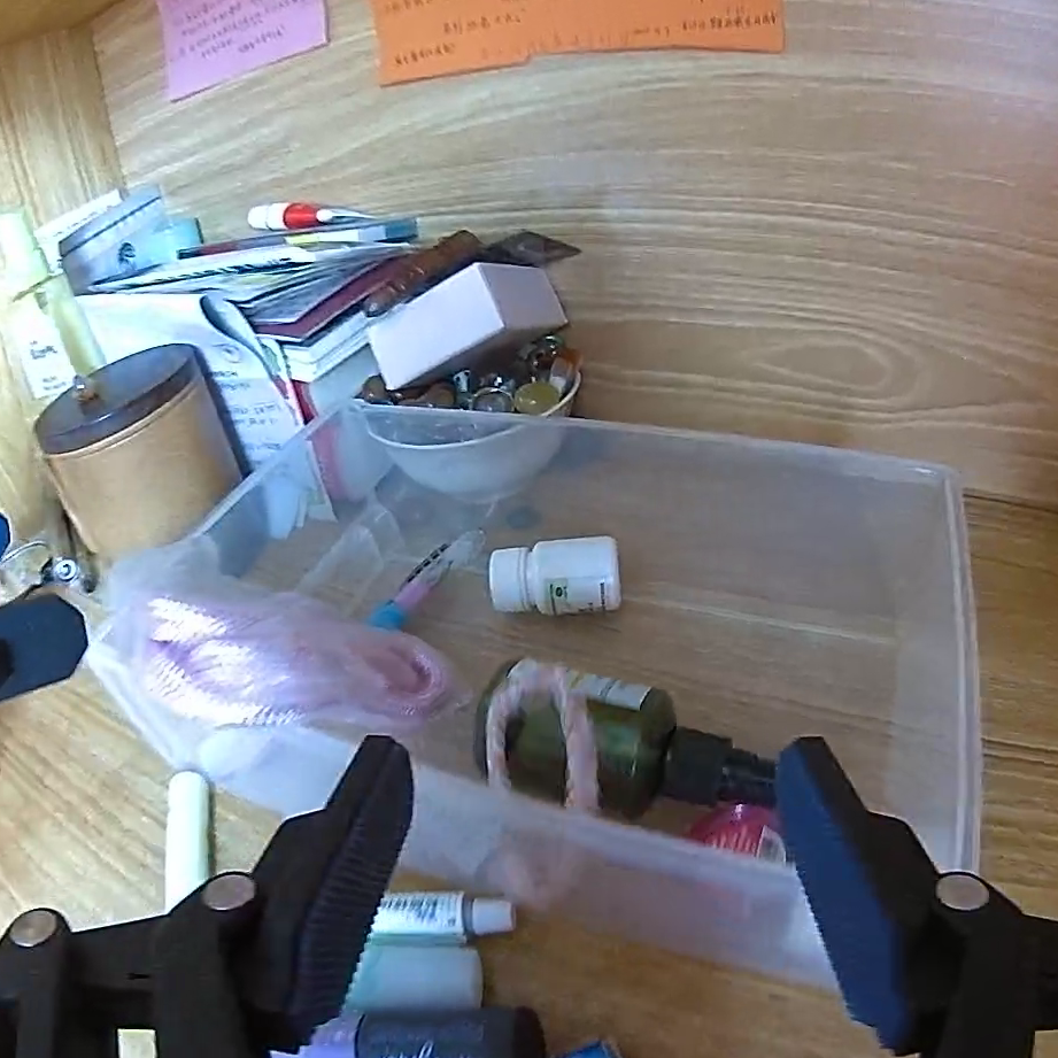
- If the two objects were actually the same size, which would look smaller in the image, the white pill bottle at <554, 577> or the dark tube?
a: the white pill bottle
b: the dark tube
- a
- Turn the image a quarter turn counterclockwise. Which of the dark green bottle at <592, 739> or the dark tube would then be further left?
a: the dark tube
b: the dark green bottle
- b
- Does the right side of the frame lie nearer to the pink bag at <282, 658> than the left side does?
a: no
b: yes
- a
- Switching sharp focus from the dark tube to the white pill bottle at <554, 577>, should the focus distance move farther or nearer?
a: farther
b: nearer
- a
